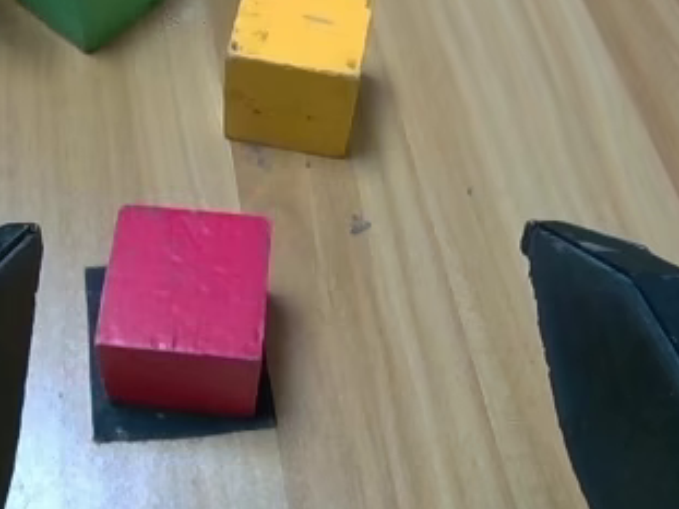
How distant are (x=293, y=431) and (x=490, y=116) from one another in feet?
0.423

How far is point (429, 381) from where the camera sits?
24.3cm

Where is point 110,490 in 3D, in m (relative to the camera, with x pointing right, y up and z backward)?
(-0.058, -0.060, -0.215)

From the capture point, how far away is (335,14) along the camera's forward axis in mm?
258

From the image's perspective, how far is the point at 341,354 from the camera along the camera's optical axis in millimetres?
243

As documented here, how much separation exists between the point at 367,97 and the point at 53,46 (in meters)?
0.110

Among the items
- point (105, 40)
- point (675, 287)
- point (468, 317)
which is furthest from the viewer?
point (105, 40)

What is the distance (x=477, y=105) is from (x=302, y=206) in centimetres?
7.3

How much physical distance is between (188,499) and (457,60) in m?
0.176

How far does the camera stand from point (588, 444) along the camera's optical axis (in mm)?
109

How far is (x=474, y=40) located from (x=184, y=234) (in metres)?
0.151

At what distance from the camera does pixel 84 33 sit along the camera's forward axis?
27.9 cm

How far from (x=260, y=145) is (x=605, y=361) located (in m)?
0.186

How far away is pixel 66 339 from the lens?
0.233 metres

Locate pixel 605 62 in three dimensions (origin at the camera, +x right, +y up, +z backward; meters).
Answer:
(0.091, 0.067, -0.315)

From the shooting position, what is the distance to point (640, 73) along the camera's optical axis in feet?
1.032

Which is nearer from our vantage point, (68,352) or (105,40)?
(68,352)

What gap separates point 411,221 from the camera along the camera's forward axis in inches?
10.61

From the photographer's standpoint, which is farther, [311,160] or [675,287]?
[311,160]

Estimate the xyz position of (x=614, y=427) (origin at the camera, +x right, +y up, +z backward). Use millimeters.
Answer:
(30, -19, -103)

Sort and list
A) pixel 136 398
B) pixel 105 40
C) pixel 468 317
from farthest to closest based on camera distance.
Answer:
pixel 105 40
pixel 468 317
pixel 136 398

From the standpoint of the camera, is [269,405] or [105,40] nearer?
[269,405]

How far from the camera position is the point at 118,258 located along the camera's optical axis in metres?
0.204
